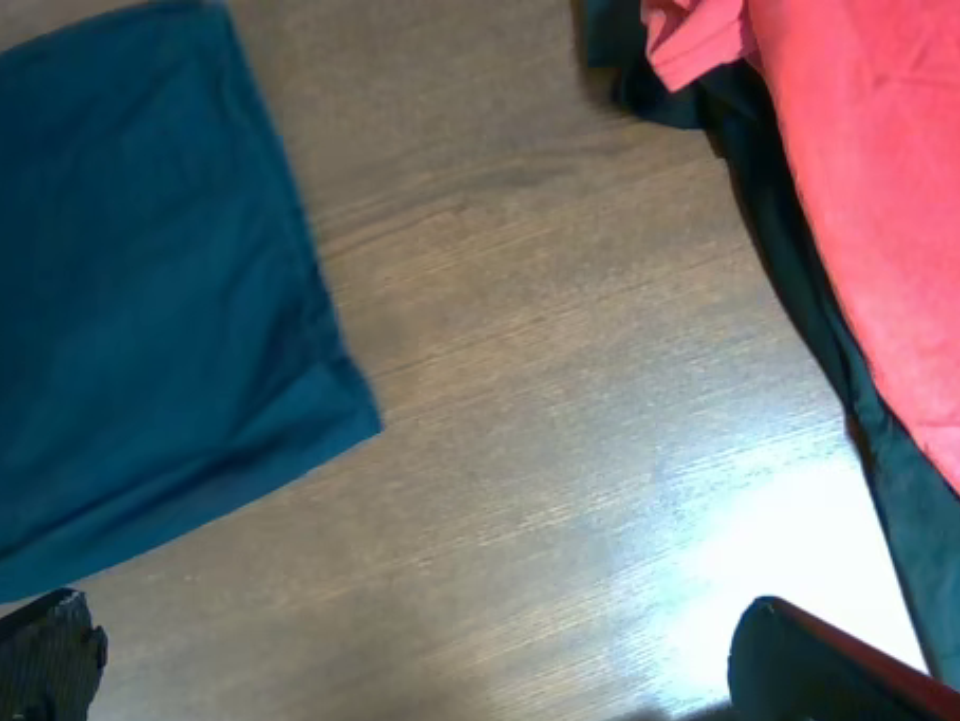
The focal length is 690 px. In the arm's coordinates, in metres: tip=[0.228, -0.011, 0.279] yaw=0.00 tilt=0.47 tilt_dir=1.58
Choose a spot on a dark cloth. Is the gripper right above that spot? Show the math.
Dark cloth: pixel (49, 373)
Spot straight below the gripper: (418, 463)
Error right in the image: about -0.205 m
Error up in the image: about 0.049 m
Image right, in the arm's axes = (cos(yaw), sin(yaw)) = (cos(0.00), sin(0.00)) = (1.000, 0.000)
Image up, in the arm's axes = (-sin(yaw), cos(yaw)) = (0.000, 1.000)
Move = error right * image right + error up * image up = -0.205 * (1.000, 0.000) + 0.049 * (0.000, 1.000) = (-0.205, 0.049) m
Goal = tip + move = (0.228, -0.011) + (-0.205, 0.049) = (0.023, 0.038) m
Distance to move = sqrt((-0.205)^2 + 0.049^2) = 0.211 m
Lined up (within 0.02 m)? 0.211 >= 0.02, so no
